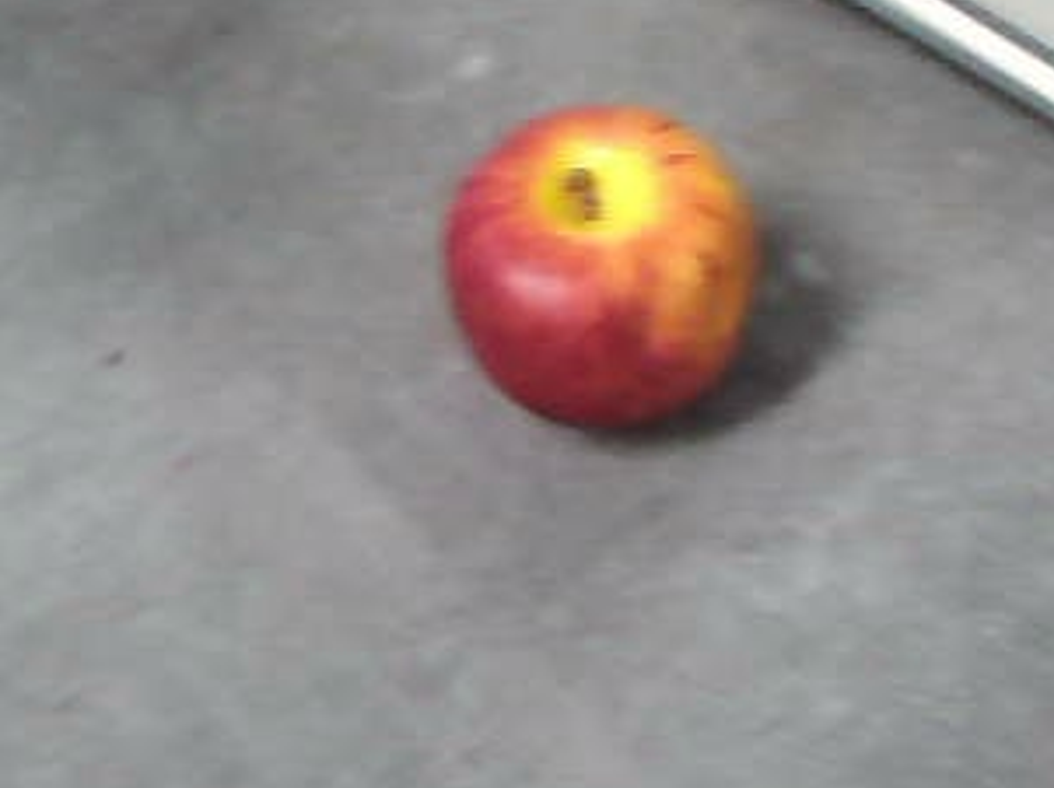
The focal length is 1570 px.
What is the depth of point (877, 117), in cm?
42.6
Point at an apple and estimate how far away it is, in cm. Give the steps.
Pixel: (600, 229)
Opposite edges: (602, 106), (602, 425)
Apparent size = 425 - 106 = 319 px
Real size ≈ 7.4 cm
Distance = focal length * real size / apparent size = 1570 * 7.4 / 319 = 36.4 cm
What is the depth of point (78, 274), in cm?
45.1
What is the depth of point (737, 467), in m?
0.382
